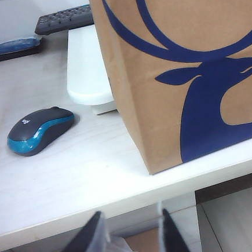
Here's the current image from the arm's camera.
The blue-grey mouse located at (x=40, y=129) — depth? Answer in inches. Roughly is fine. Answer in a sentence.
Measured from the camera, the blue-grey mouse located at (x=40, y=129) is 14 inches away.
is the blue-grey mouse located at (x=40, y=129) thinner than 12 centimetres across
Yep.
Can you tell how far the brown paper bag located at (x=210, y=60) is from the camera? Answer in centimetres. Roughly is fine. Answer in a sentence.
Along the camera's viewing axis, the brown paper bag located at (x=210, y=60) is 24 centimetres out.
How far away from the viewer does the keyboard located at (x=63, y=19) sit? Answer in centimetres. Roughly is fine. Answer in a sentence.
The distance between the lens and the keyboard located at (x=63, y=19) is 61 centimetres.
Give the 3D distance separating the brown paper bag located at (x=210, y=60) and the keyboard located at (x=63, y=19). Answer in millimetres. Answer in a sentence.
The segment joining the brown paper bag located at (x=210, y=60) and the keyboard located at (x=63, y=19) has a length of 492 millimetres.
